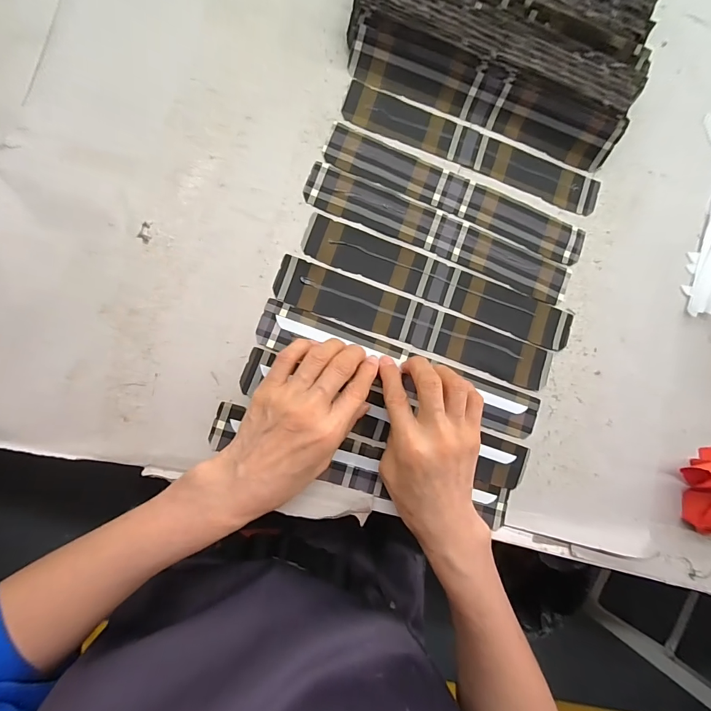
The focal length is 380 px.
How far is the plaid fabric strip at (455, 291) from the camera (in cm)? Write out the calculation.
Edges: (307, 233), (569, 334)
True size: about 25.6 cm
Size in the image = sqrt((569 - 307)^2 + (334 - 233)^2) = 281 px
Depth = focal length * true size / size in the image = 380 * 25.6 / 281 = 34.6 cm
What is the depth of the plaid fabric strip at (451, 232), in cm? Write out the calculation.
Edges: (307, 180), (565, 286)
True size: about 25.8 cm
Size in the image = sqrt((565 - 307)^2 + (286 - 180)^2) = 279 px
Depth = focal length * true size / size in the image = 380 * 25.8 / 279 = 35.1 cm
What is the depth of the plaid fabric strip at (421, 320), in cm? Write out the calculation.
Edges: (276, 275), (544, 371)
True size: about 25.5 cm
Size in the image = sqrt((544 - 276)^2 + (371 - 275)^2) = 285 px
Depth = focal length * true size / size in the image = 380 * 25.5 / 285 = 34.0 cm
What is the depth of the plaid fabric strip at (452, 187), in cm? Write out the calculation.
Edges: (328, 142), (581, 250)
True size: about 25.7 cm
Size in the image = sqrt((581 - 328)^2 + (250 - 142)^2) = 275 px
Depth = focal length * true size / size in the image = 380 * 25.7 / 275 = 35.5 cm
